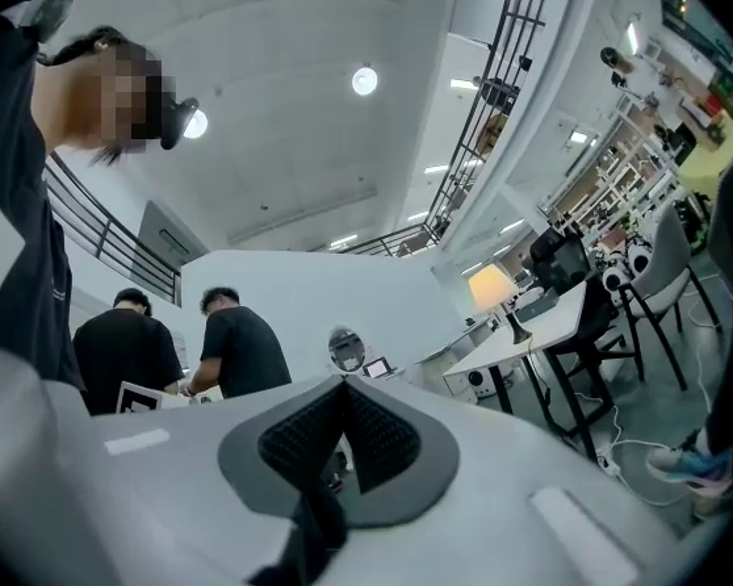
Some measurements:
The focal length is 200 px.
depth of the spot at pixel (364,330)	2.67m
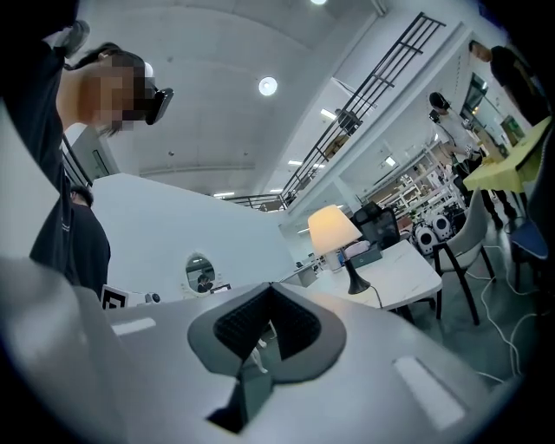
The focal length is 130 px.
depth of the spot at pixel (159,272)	1.48m
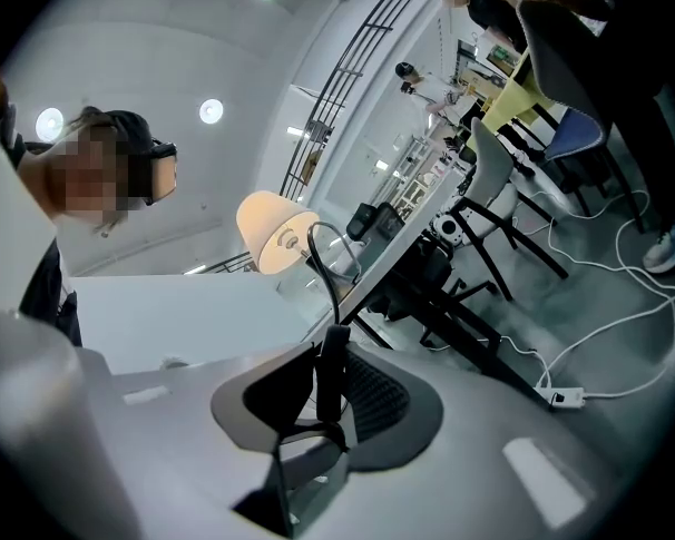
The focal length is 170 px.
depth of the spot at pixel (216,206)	4.48m
